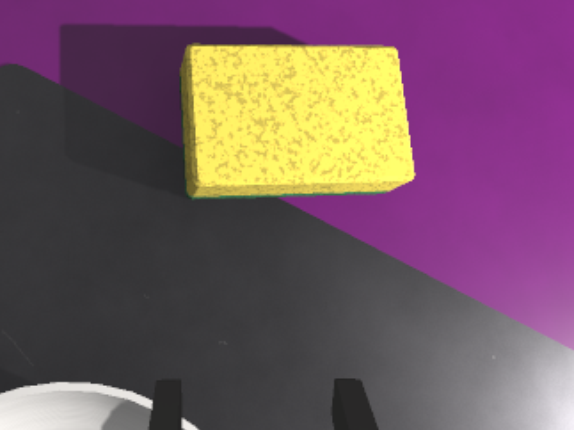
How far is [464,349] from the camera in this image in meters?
0.32

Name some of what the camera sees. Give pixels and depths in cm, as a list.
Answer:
- sponge [292, 121]: 27.9 cm

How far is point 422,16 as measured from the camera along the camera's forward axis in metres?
0.35

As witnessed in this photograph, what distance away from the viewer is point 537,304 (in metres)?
0.33

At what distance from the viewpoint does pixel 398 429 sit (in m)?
0.30

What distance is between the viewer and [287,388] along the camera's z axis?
290mm

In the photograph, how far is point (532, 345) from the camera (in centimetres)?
32.8
